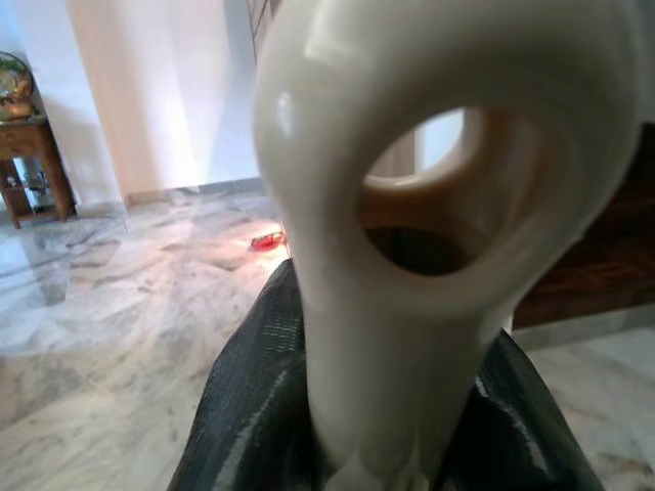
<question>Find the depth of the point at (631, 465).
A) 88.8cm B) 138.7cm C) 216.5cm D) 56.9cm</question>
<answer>A)</answer>
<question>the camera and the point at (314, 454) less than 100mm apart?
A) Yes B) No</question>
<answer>A)</answer>
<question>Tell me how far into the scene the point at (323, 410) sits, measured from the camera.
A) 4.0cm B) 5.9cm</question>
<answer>B)</answer>
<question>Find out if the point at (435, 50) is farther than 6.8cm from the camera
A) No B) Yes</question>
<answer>A)</answer>
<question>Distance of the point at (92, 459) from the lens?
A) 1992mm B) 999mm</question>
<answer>B)</answer>
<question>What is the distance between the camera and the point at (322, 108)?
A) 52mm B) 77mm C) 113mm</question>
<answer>A)</answer>
